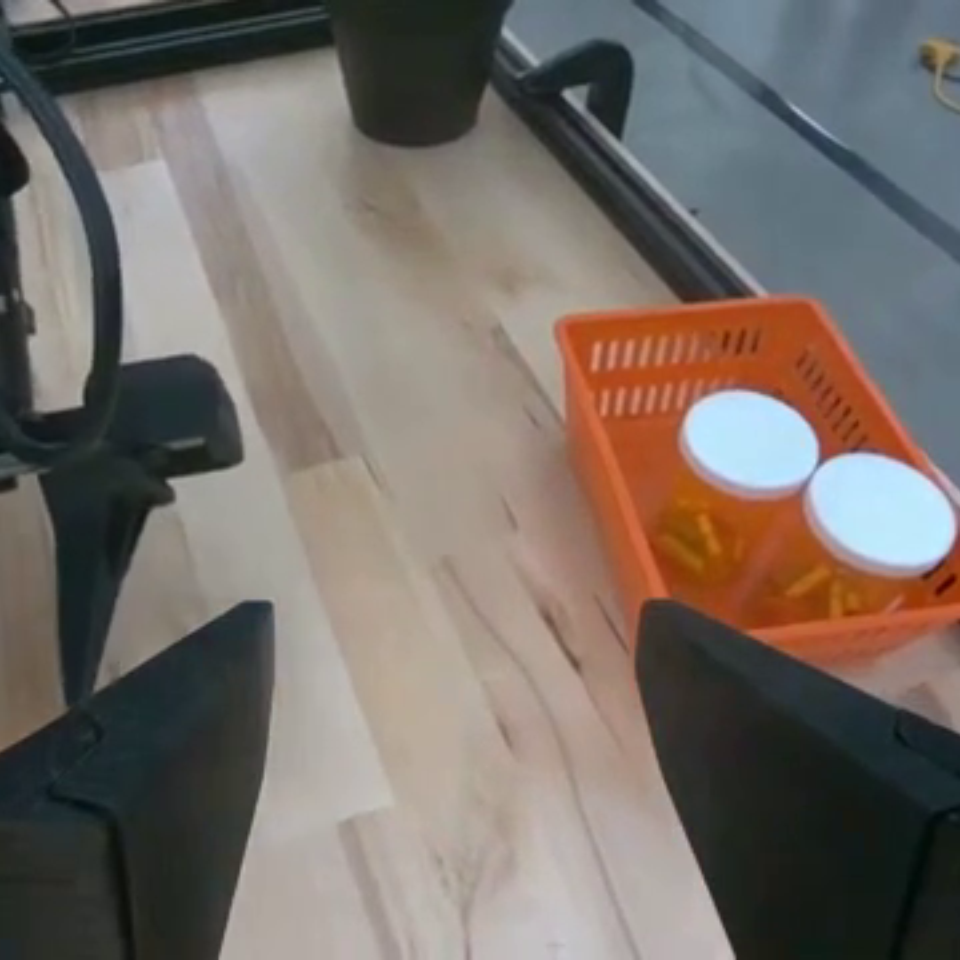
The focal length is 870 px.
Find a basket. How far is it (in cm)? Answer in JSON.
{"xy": [649, 358], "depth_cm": 36.7}
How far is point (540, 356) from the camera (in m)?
0.420
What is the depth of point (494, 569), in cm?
34.6
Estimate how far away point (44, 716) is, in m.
0.310
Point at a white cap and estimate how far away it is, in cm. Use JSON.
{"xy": [881, 516], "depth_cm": 27.5}
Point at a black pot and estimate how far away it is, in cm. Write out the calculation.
Position in the image: (417, 44)
Edge pixels: (342, 73), (489, 73)
Span in pixels = 489 − 342 = 147 px
Real span ≈ 8.6 cm
Depth = focal length × real span ÷ span in pixels = 870 × 8.6 ÷ 147 = 50.9 cm
